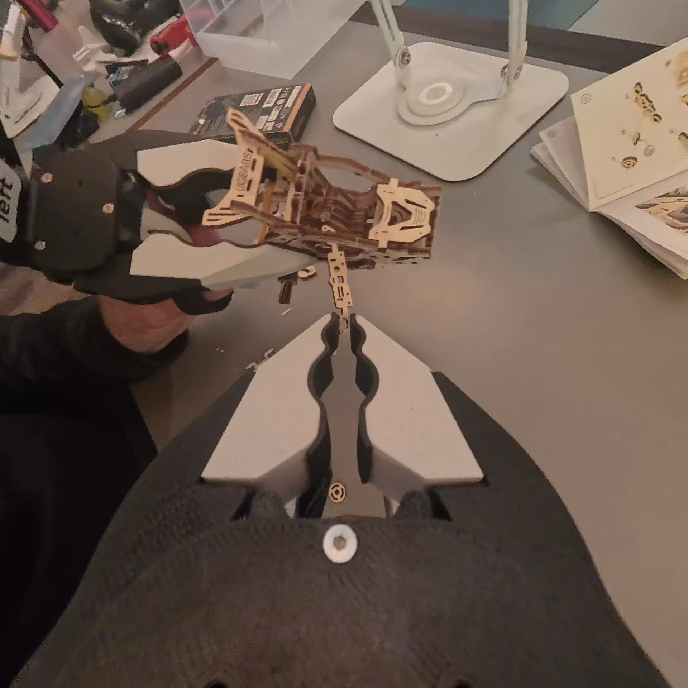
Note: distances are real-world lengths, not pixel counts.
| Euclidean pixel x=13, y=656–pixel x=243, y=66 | 0.725 metres |
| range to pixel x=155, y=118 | 0.526 metres |
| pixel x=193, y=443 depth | 0.071 metres |
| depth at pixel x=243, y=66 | 0.491 metres |
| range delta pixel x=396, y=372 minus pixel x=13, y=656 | -0.067 metres |
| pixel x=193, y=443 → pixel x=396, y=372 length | 0.061 metres |
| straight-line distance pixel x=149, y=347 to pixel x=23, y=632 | 0.185 metres |
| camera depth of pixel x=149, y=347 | 0.253 metres |
